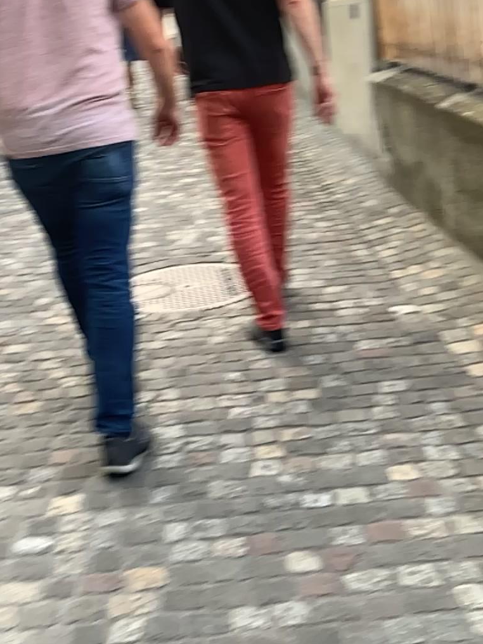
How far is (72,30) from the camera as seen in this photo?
2.76m

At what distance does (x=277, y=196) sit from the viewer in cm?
382

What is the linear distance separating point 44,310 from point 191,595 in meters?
2.28

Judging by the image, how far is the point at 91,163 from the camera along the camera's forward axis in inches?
113

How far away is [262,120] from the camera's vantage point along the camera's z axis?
3673 mm

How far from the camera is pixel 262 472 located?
2.93m

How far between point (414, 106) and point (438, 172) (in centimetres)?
45

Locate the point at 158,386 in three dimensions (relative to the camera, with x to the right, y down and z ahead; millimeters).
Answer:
(-290, 225, 3542)

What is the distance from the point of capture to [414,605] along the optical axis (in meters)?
2.29

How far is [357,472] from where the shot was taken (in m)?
2.89

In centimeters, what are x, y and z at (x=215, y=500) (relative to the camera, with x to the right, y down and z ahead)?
(-7, 49, 279)

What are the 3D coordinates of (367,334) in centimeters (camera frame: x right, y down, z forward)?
(48, 5, 387)

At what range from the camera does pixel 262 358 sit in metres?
3.72

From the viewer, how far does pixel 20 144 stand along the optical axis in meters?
2.85
